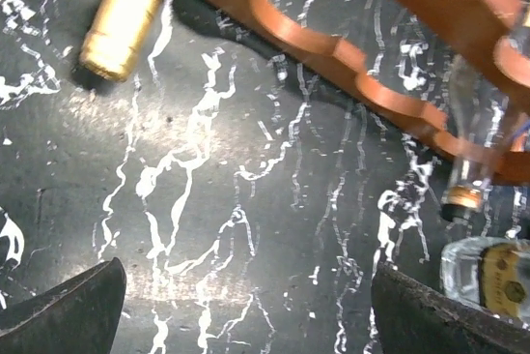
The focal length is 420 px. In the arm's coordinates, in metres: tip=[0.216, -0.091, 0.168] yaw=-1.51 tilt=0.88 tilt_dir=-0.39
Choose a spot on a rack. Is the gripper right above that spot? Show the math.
Rack: pixel (470, 13)
Where the gripper would land: (144, 224)
Error right in the image: about 0.125 m
Error up in the image: about 0.112 m
Image right, in the arm's axes = (cos(yaw), sin(yaw)) = (cos(-1.51), sin(-1.51)) = (0.061, -0.998)
Image up, in the arm's axes = (-sin(yaw), cos(yaw)) = (0.998, 0.061)
Move = error right * image right + error up * image up = 0.125 * (0.061, -0.998) + 0.112 * (0.998, 0.061) = (0.119, -0.118) m
Target = tip + move = (0.216, -0.091) + (0.119, -0.118) = (0.335, -0.209) m
Distance to move = sqrt(0.119^2 + (-0.118)^2) = 0.168 m
Lined up (within 0.02 m)? 0.168 >= 0.02, so no
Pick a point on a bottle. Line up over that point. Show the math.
Bottle: pixel (129, 6)
Where the gripper would land: (144, 224)
Error right in the image: about -0.017 m
Error up in the image: about 0.122 m
Image right, in the arm's axes = (cos(yaw), sin(yaw)) = (cos(-1.51), sin(-1.51)) = (0.061, -0.998)
Image up, in the arm's axes = (-sin(yaw), cos(yaw)) = (0.998, 0.061)
Move = error right * image right + error up * image up = -0.017 * (0.061, -0.998) + 0.122 * (0.998, 0.061) = (0.121, 0.024) m
Target = tip + move = (0.216, -0.091) + (0.121, 0.024) = (0.337, -0.067) m
Distance to move = sqrt(0.121^2 + 0.024^2) = 0.123 m
Lined up already (within 0.02 m)? 0.123 >= 0.02, so no
